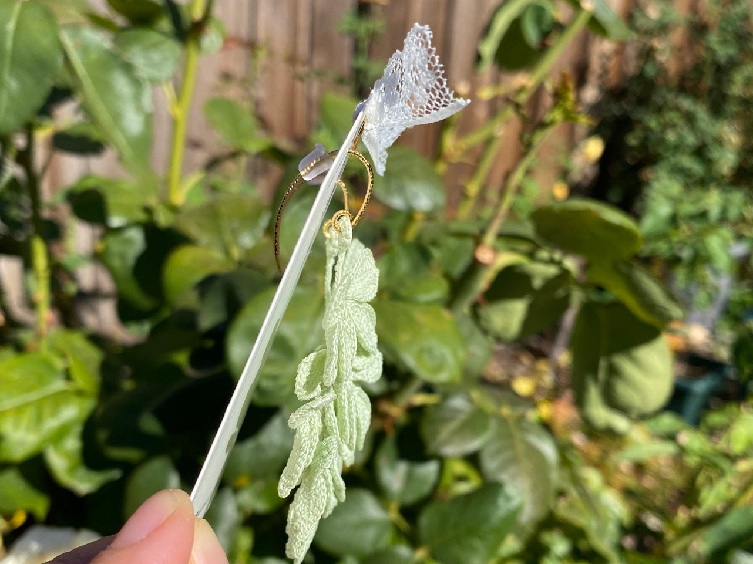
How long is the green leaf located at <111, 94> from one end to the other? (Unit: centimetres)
5.1 centimeters
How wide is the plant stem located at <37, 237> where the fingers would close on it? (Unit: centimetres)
0.5 centimeters
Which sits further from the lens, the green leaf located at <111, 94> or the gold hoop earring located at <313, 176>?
the green leaf
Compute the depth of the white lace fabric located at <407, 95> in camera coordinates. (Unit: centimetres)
17.5 centimeters
